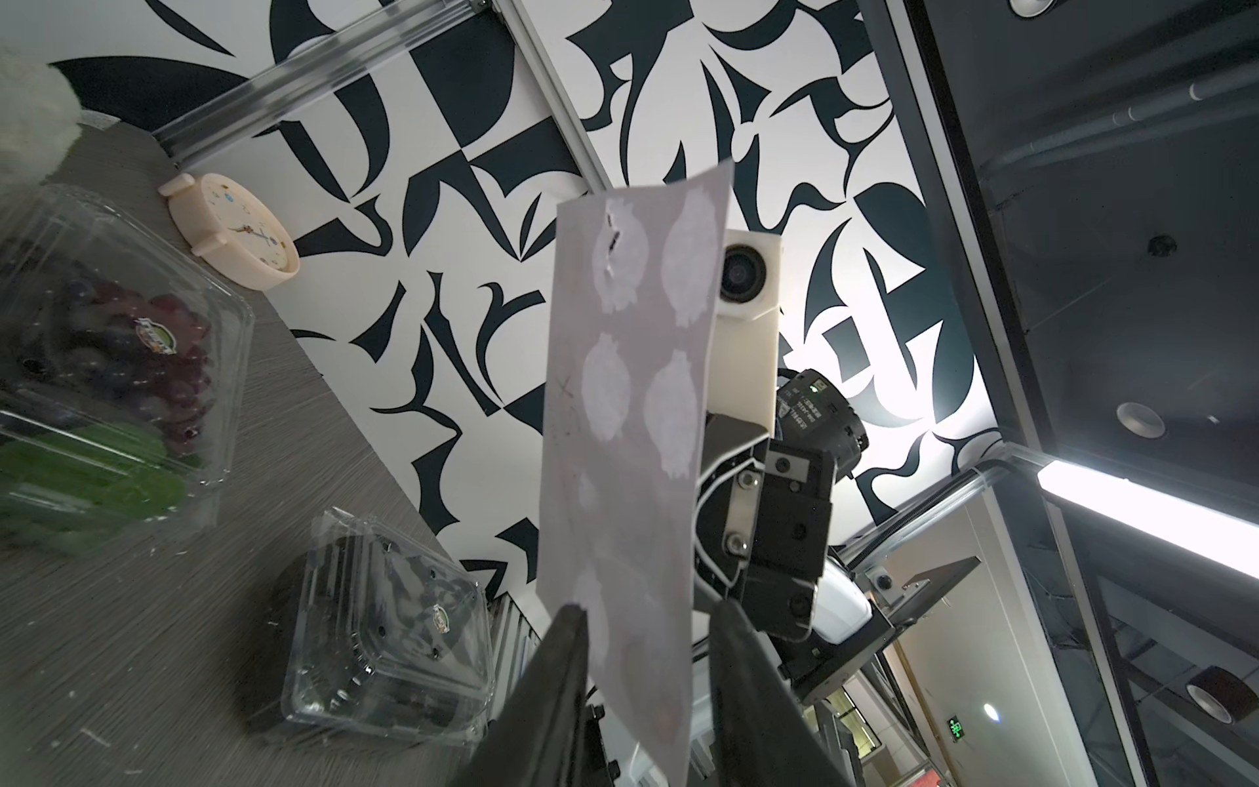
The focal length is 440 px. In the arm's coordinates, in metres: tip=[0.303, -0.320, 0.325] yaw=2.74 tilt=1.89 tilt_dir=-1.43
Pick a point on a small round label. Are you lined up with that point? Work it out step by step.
Small round label: at (441, 616)
Going straight down, the gripper lands at: (599, 658)
Offset right in the picture ≈ -0.009 m
Offset up in the picture ≈ 0.336 m
Picture right, in the arm's axes = (cos(yaw), sin(yaw)) = (cos(2.74), sin(2.74)) = (-0.920, 0.391)
Picture up, in the arm's axes = (-sin(yaw), cos(yaw)) = (-0.391, -0.920)
Move = offset right × picture right + offset up × picture up = -0.009 × (-0.920, 0.391) + 0.336 × (-0.391, -0.920) = (-0.123, -0.313) m
Goal = tip + move = (0.303, -0.320) + (-0.123, -0.313) = (0.180, -0.633) m
Distance to move = √((-0.123)² + (-0.313)²) = 0.336 m
Lined up (within 0.02 m)? 0.336 ≥ 0.02, so no
